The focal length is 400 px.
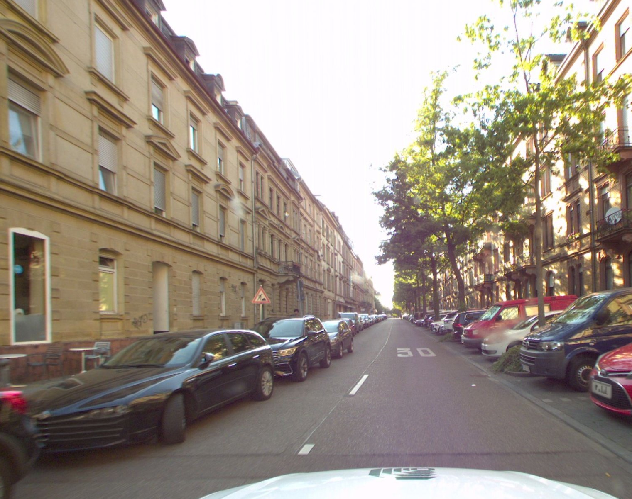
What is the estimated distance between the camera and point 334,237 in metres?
63.3

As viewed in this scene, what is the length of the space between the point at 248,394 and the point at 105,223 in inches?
360

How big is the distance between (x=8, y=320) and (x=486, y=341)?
12615mm

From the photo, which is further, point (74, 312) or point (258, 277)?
point (258, 277)

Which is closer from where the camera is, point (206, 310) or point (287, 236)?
point (206, 310)

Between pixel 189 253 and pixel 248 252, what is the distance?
289 inches

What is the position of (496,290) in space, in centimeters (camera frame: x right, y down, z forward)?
(1906, 413, 3965)

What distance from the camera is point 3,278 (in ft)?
36.2

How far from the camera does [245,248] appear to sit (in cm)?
2670

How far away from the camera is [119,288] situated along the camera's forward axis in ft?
49.5

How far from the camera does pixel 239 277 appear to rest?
25.1 metres

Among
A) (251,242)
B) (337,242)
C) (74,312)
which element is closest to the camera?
(74,312)

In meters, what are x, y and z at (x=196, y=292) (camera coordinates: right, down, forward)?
(-5.41, 2.14, 20.43)

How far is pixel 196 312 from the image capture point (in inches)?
795

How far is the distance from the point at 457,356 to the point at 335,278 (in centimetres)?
4798

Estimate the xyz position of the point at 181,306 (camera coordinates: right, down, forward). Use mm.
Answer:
(-5558, 2537, 18563)

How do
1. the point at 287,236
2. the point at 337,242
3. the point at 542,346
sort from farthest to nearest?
the point at 337,242 → the point at 287,236 → the point at 542,346

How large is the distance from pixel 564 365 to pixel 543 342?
28.1 inches

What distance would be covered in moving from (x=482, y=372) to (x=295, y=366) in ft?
16.2

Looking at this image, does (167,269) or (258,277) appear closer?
(167,269)

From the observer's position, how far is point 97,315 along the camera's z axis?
13.7 meters

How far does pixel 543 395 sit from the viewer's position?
6472mm

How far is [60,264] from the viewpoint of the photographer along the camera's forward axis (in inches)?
501
